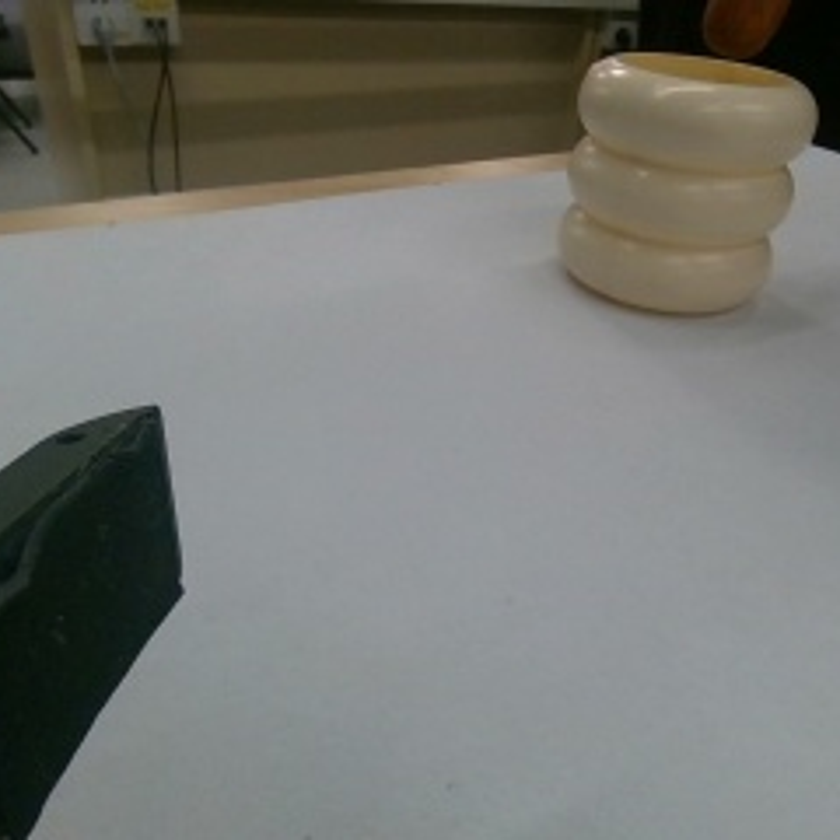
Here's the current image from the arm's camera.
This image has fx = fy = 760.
Q1. How much jaw opening does the cream holder at (687, 187) require (inches)?
A1. Around 3.9 in, I'd say.

Q2. Find the distance between the cream holder at (687, 187) and the camera. I need it in inches.
A2. It's roughly 12.6 in from the lens.

